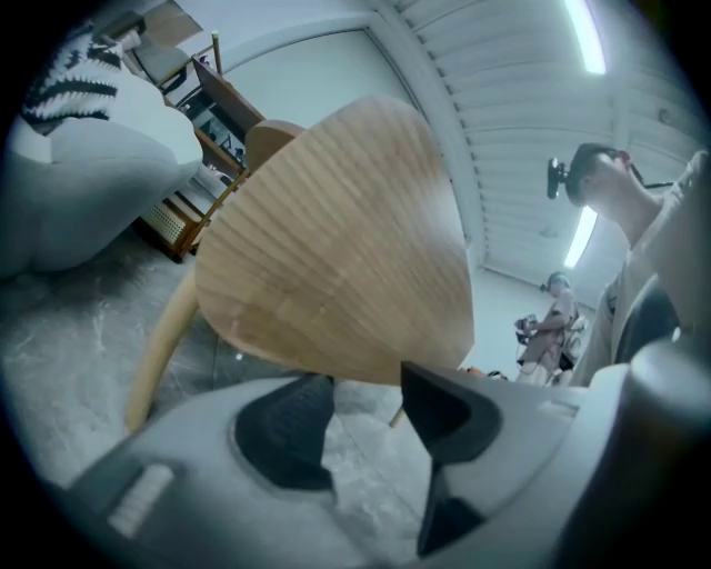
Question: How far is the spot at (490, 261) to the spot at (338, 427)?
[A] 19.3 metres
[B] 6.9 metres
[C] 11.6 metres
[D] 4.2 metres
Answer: D

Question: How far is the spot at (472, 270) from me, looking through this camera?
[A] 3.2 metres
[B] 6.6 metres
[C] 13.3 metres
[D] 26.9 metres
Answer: A

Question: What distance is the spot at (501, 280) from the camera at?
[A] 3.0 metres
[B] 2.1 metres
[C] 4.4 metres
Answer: A

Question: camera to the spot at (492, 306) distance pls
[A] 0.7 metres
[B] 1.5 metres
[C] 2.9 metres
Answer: C

